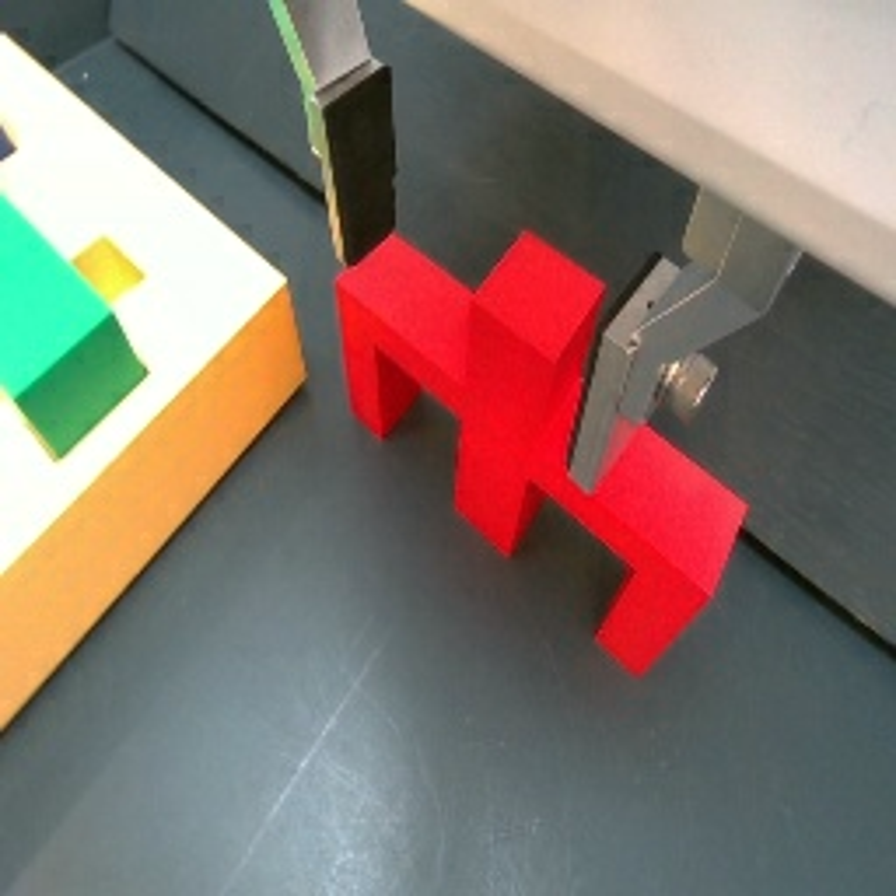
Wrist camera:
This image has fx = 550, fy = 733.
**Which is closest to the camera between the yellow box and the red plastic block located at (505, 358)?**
the red plastic block

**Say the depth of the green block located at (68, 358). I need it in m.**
~0.178 m

